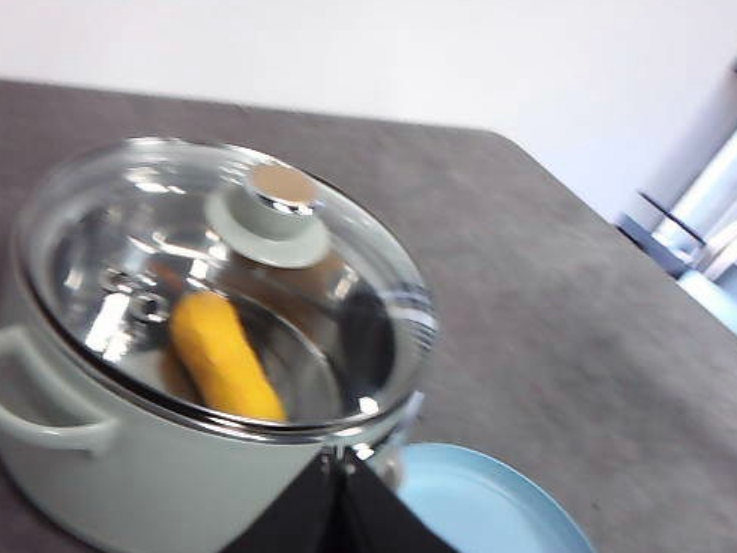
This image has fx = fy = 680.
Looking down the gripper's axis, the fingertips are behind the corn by twenty-seven centimetres.
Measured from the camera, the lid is thirty-eight centimetres away.
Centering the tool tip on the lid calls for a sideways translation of five centimetres to the left.
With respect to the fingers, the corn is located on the left.
